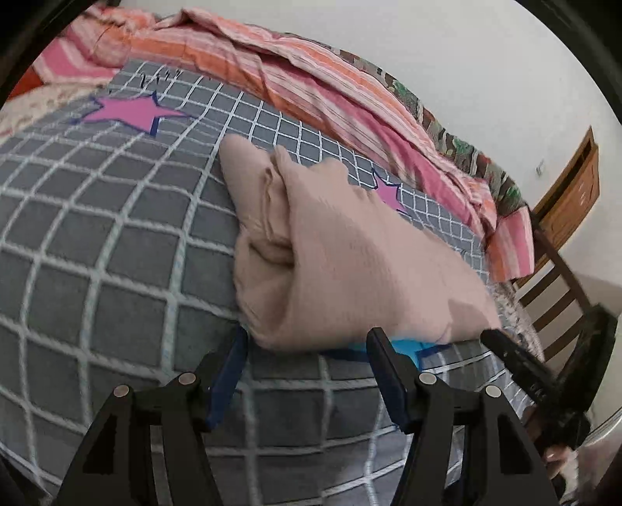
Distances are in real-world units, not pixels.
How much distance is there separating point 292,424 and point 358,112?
52.7 centimetres

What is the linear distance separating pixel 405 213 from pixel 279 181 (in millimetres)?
374

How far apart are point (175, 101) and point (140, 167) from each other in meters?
0.242

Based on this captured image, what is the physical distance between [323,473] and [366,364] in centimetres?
7.4

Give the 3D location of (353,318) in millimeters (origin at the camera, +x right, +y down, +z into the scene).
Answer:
(24, 25, 121)

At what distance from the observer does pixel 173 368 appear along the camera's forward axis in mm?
90

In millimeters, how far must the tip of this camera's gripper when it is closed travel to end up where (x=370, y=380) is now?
51

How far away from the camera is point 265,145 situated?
321 millimetres

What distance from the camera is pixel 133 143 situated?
15.3 cm

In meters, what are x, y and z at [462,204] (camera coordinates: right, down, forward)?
(0.444, -0.189, 0.561)

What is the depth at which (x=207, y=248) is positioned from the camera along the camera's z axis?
13.2 centimetres

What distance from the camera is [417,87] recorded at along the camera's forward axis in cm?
52.5

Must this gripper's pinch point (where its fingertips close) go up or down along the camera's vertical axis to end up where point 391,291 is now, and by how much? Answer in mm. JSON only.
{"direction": "up", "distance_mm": 23}

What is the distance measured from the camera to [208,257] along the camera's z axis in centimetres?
12.9

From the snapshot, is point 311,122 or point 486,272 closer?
point 311,122

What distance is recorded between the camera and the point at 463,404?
0.061m

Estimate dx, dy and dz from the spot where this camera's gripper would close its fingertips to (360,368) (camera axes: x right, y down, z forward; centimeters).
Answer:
(3.2, 2.3, 0.3)

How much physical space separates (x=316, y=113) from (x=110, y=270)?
46.2 cm

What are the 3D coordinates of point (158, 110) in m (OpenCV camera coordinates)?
(-0.203, -0.218, 0.223)

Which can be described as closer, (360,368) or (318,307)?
(318,307)

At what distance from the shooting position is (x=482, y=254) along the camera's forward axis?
574 millimetres

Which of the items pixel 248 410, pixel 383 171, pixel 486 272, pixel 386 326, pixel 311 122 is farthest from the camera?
pixel 486 272

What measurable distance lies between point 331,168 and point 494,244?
65.8 cm

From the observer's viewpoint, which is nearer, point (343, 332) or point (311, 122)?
point (343, 332)

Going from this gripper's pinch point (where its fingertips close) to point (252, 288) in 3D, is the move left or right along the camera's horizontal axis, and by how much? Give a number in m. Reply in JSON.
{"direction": "left", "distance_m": 0.029}

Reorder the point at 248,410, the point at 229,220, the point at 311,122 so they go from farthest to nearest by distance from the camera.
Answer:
the point at 311,122, the point at 229,220, the point at 248,410

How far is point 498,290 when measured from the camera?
2.059 ft
